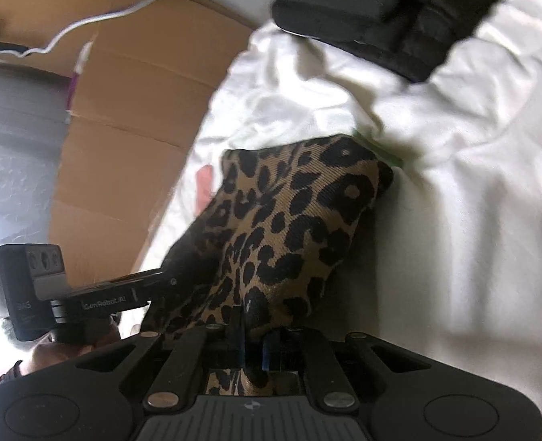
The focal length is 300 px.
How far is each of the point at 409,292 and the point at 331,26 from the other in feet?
0.645

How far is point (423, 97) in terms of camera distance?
138 millimetres

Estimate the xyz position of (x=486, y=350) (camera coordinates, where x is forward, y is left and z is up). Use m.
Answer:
(0.087, -0.086, -0.048)

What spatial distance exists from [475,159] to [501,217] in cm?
2.8

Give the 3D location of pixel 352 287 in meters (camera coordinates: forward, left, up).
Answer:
(0.148, -0.042, -0.034)

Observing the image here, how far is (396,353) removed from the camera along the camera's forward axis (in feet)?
0.235

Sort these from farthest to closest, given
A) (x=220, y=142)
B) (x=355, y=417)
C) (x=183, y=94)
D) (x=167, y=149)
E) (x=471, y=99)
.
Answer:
(x=167, y=149), (x=183, y=94), (x=220, y=142), (x=471, y=99), (x=355, y=417)

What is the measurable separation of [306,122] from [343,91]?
45 millimetres

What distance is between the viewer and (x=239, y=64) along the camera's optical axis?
32.8 cm

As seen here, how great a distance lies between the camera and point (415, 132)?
14.0 centimetres

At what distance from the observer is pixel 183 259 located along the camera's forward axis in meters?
0.231

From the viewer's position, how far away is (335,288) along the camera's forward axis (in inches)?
6.16

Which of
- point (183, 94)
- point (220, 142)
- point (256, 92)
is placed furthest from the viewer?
point (183, 94)

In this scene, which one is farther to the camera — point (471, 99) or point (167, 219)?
point (167, 219)

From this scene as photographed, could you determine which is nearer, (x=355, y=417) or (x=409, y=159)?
(x=355, y=417)

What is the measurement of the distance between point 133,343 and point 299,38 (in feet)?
0.915

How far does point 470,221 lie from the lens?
0.343ft

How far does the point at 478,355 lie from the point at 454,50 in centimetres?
16.4

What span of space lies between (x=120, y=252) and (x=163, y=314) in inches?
18.59

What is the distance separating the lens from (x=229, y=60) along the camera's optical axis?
393 millimetres

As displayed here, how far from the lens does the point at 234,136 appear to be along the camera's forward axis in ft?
0.996

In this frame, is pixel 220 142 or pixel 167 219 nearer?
pixel 220 142

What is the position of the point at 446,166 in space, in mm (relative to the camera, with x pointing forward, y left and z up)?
(120, -81, 26)
